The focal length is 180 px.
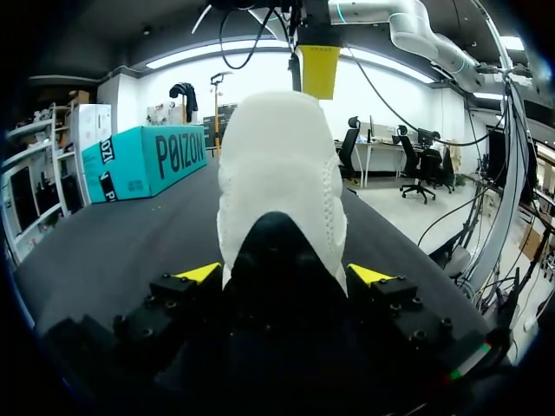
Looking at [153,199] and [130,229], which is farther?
[153,199]

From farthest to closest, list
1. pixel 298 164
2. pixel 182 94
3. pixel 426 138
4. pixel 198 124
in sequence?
pixel 426 138, pixel 198 124, pixel 182 94, pixel 298 164

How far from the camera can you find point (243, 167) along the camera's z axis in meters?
0.07

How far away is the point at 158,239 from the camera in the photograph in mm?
177

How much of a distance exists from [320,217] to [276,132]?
0.04 meters

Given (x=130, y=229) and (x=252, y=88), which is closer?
(x=130, y=229)

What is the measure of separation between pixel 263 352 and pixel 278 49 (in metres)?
3.73

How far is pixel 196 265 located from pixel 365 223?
0.20 m

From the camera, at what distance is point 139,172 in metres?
0.30

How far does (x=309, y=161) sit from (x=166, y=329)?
83mm

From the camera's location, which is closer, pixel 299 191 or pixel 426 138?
pixel 299 191

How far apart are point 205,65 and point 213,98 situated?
2.729 ft

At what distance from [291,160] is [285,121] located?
1.6 centimetres

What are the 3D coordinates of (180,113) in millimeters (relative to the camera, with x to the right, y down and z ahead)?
(-1691, -1512, 2461)

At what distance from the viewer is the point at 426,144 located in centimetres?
288.8

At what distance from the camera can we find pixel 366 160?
298.1cm

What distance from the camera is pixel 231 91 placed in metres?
2.65

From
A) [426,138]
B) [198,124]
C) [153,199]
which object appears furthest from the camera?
[426,138]

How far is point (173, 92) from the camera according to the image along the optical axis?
6.358 ft

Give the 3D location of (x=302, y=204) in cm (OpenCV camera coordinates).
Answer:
(0.8, 0.0, 6.9)

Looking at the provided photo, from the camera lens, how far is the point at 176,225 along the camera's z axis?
0.692ft

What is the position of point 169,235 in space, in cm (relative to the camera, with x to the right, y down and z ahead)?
(-13.5, 3.8, 18.8)

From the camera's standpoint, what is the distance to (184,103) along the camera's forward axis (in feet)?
7.18
